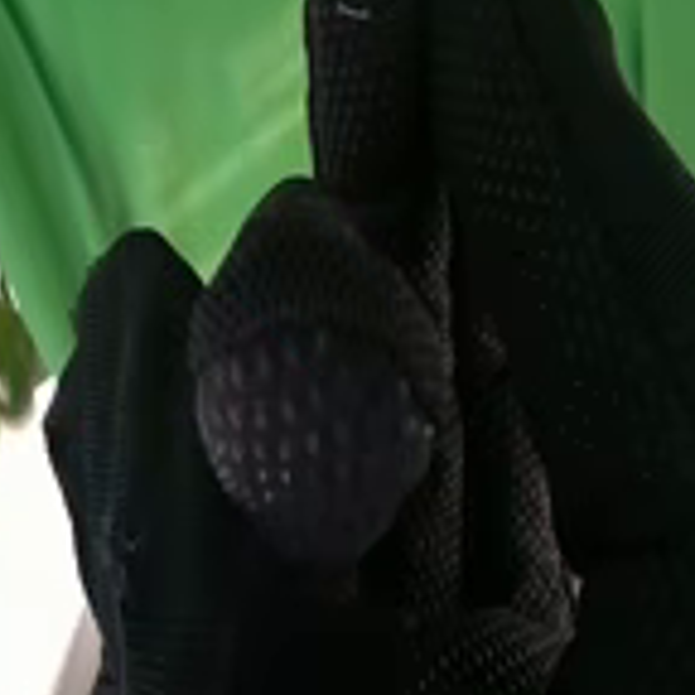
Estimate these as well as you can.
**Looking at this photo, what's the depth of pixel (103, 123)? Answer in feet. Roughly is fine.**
I'd say 4 ft.

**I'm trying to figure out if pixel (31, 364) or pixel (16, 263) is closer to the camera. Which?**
Pixel (16, 263), I think.

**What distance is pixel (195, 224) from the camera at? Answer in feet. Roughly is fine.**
Its depth is about 4 ft.

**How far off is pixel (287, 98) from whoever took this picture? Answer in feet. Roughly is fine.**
Roughly 4 ft.

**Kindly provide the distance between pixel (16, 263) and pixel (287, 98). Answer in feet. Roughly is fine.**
About 2 ft, straight-line.

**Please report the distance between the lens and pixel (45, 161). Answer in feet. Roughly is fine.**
Depth: 4 ft.

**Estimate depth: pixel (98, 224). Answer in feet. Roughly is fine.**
Its depth is about 4 ft.

